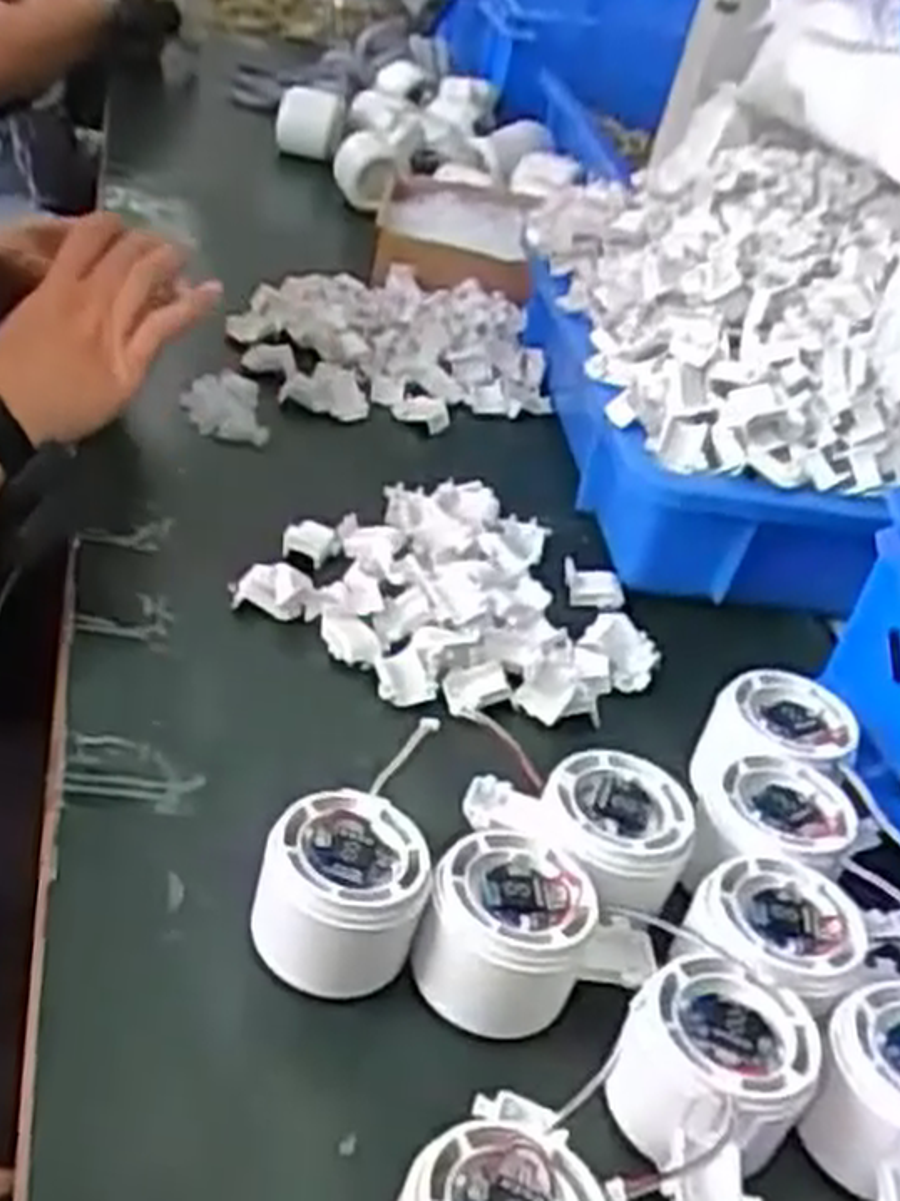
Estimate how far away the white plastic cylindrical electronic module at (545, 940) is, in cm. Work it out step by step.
Opposite edges: (410, 955), (654, 955)
Actual size: about 8.7 cm
Size in pixels = 654 - 410 = 244 px
Focal length: about 1330 px
Depth = focal length * actual size / size in pixels = 1330 * 8.7 / 244 = 47.4 cm
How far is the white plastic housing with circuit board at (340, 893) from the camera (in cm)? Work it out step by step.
Opposite edges: (344, 787), (344, 1000)
Actual size: about 7.7 cm
Size in pixels = 1000 - 787 = 213 px
Depth = focal length * actual size / size in pixels = 1330 * 7.7 / 213 = 48.1 cm
